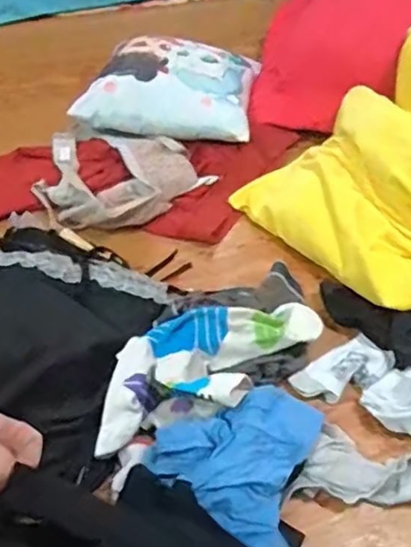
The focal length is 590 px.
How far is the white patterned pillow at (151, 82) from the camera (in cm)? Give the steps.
Opposite edges: (66, 112), (249, 134)
Real size: about 33.1 cm
Size in pixels = sqrt((249 - 66)^2 + (134 - 112)^2) = 184 px
Depth = focal length * real size / size in pixels = 590 * 33.1 / 184 = 106.1 cm
